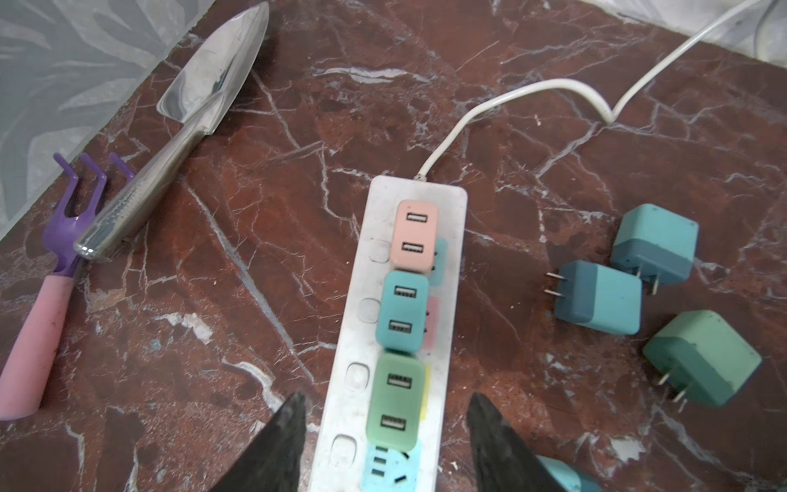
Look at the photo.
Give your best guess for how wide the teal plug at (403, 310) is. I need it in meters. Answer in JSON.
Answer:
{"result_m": 0.026}
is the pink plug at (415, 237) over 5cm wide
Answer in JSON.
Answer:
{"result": false}
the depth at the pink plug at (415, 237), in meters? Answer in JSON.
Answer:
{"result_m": 0.164}
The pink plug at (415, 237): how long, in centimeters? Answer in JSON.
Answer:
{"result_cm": 4.2}
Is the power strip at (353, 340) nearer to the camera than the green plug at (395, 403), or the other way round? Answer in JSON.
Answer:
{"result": "green plug"}
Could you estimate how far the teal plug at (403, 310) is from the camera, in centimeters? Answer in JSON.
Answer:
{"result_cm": 15.4}
